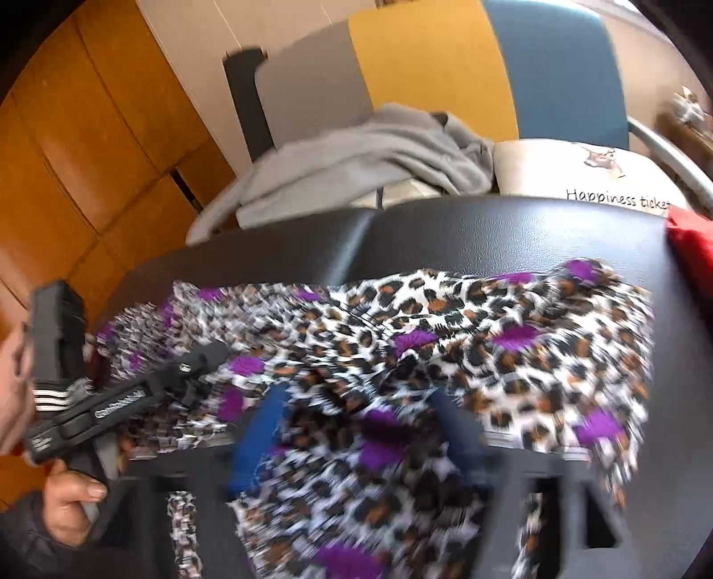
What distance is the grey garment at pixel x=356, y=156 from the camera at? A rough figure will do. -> 498 millimetres
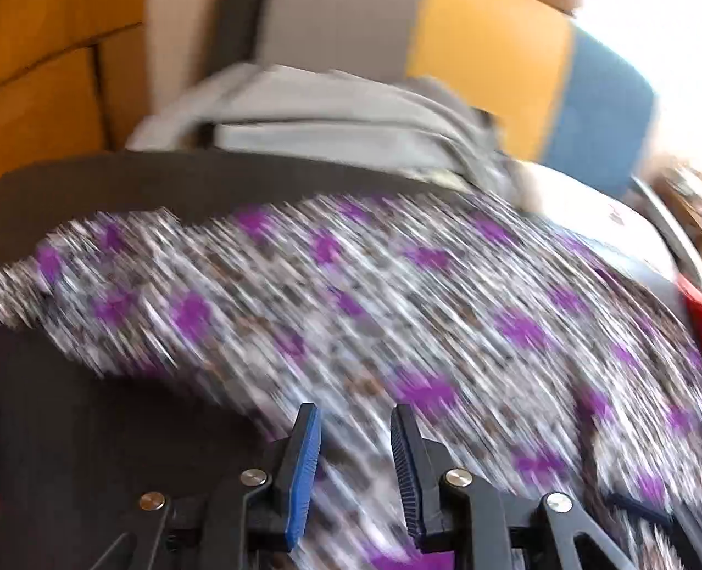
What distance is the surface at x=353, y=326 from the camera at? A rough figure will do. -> 221 millimetres
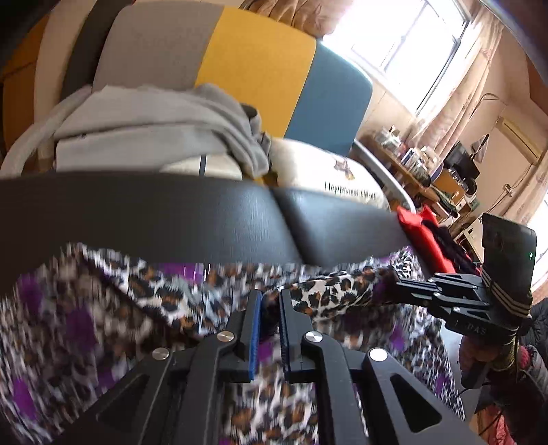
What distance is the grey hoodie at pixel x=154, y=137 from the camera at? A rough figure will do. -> 355 millimetres
